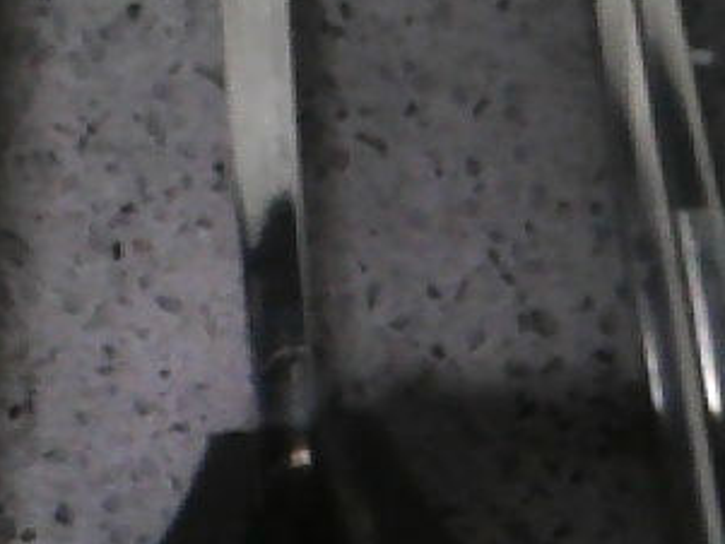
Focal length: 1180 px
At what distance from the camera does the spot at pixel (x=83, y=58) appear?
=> 135 millimetres
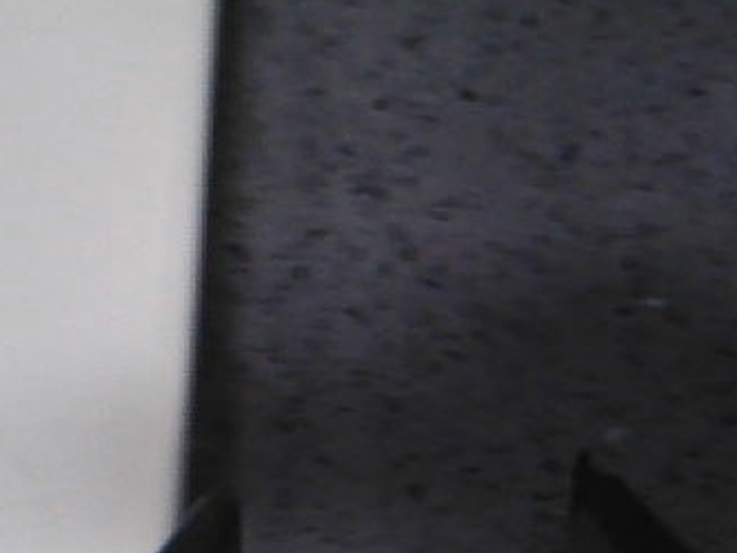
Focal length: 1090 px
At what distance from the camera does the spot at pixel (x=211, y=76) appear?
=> 186 millimetres
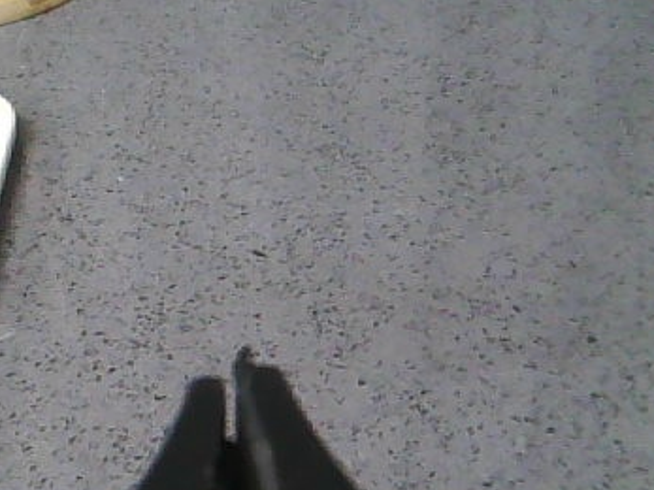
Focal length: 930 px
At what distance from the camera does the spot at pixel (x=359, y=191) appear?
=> 401 millimetres
